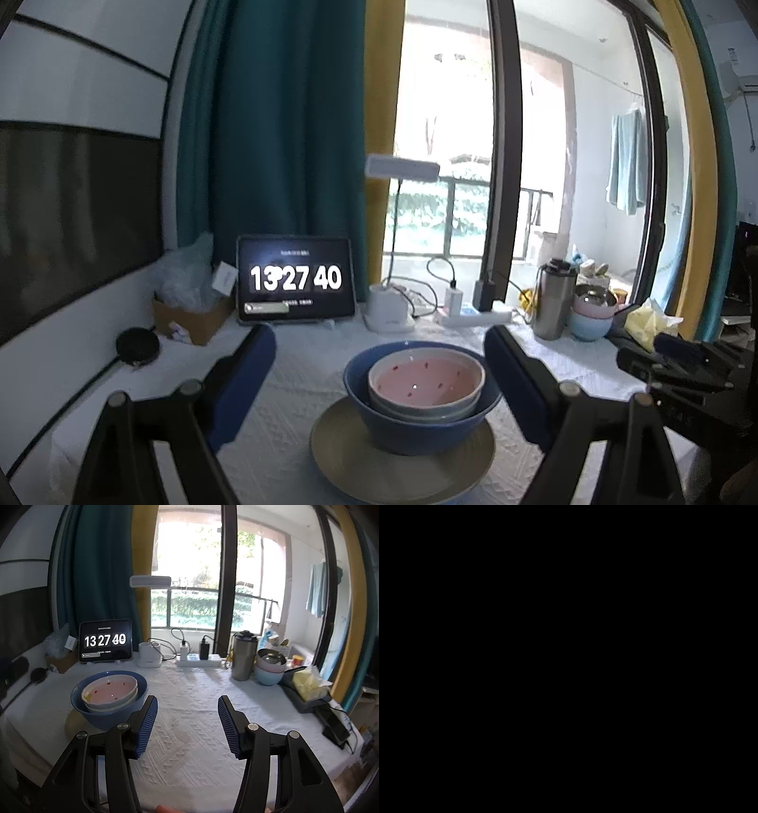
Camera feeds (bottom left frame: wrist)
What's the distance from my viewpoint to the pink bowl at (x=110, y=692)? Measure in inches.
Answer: approximately 11.5 in
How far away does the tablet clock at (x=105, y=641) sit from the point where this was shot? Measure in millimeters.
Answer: approximately 544 mm
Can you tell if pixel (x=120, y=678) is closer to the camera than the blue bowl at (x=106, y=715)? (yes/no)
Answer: no
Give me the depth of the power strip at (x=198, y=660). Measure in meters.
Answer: approximately 0.584 m
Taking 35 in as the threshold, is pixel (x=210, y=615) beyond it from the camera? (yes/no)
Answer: yes
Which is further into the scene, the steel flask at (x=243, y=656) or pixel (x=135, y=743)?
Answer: the steel flask at (x=243, y=656)
